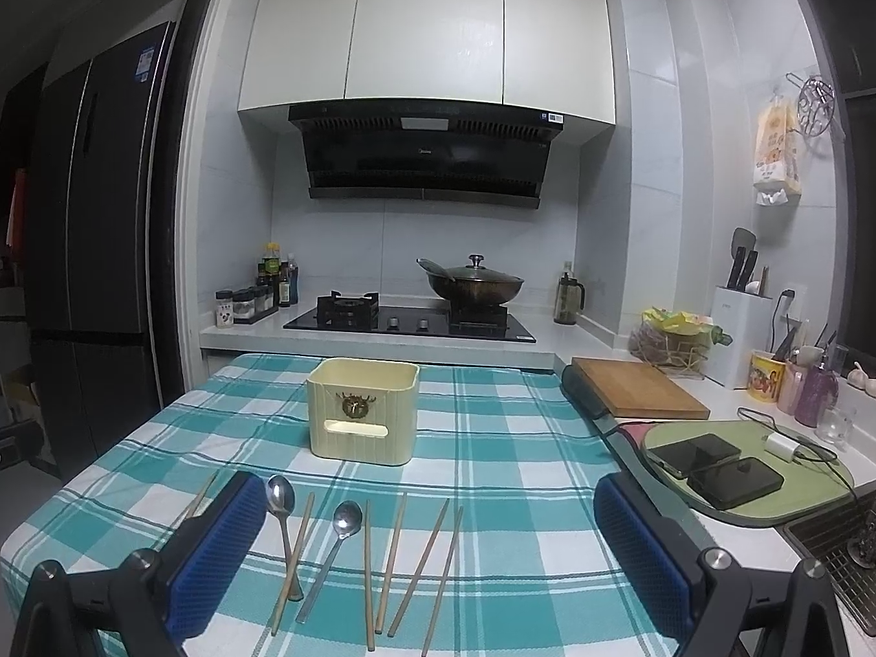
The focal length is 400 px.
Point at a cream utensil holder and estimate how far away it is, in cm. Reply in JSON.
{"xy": [361, 403], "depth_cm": 55.9}
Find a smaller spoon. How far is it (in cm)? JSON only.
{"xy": [278, 488], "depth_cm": 46.9}
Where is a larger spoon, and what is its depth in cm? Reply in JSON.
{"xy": [346, 520], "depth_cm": 43.4}
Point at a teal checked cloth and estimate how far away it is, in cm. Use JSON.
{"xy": [548, 651], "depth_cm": 27.3}
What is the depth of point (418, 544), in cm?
42.4
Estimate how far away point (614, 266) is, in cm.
113.2
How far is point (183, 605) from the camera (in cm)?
6.2
